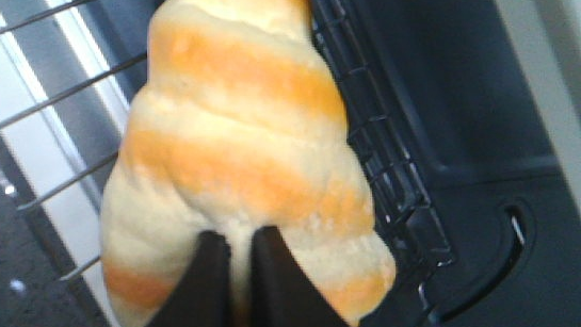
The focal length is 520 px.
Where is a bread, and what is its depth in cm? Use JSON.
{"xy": [233, 148], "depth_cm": 11.1}
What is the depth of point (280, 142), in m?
0.116
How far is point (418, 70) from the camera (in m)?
0.310
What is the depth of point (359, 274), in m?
0.122
